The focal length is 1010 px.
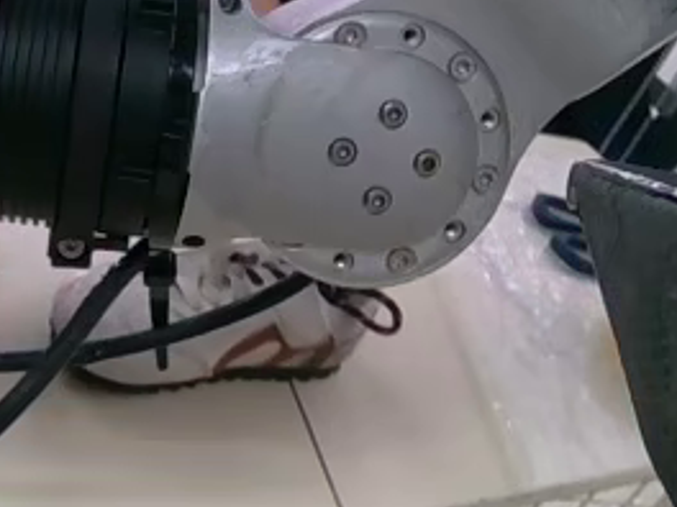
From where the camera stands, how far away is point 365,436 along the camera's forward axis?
0.517 m

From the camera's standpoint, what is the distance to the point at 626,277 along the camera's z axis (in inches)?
4.03

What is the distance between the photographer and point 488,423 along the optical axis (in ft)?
1.841

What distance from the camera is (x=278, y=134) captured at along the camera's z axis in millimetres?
188

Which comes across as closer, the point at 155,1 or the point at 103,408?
the point at 155,1

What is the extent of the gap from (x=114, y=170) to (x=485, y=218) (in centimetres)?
7.3

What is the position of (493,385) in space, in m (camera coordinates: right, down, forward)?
(0.083, 0.072, 0.588)

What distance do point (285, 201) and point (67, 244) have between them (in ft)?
0.147

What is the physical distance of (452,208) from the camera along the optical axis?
20.1 cm

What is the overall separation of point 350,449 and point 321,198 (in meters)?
0.328

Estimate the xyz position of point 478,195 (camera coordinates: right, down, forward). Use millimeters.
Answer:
(26, -12, 202)

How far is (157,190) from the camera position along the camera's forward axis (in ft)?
0.620

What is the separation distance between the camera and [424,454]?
0.525 metres

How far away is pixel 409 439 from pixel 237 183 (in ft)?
1.172

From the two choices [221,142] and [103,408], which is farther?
[103,408]

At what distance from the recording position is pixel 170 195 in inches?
7.47

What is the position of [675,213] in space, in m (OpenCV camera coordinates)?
(0.029, -0.004, 0.092)

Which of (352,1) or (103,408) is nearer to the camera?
(352,1)

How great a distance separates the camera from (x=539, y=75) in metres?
0.197

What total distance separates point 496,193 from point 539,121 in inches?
0.63

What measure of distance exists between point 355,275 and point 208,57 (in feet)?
0.173
